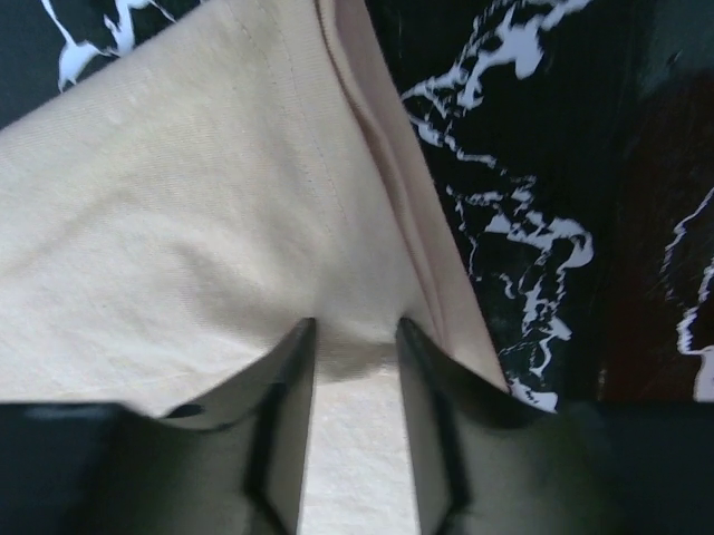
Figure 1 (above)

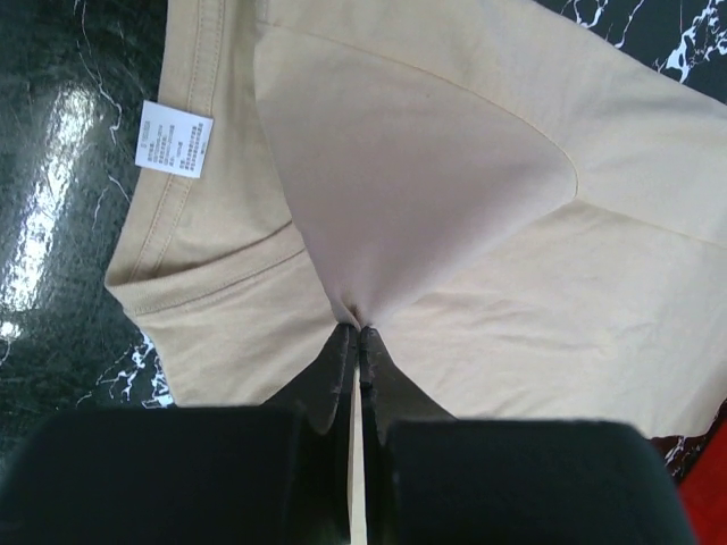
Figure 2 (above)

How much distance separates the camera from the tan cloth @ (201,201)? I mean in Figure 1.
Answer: 13.3 centimeters
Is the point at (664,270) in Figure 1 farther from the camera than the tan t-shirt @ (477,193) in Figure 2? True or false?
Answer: false
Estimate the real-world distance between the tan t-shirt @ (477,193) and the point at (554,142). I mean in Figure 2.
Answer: 9.5 centimeters
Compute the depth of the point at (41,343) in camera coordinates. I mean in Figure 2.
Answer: 23.2 centimeters
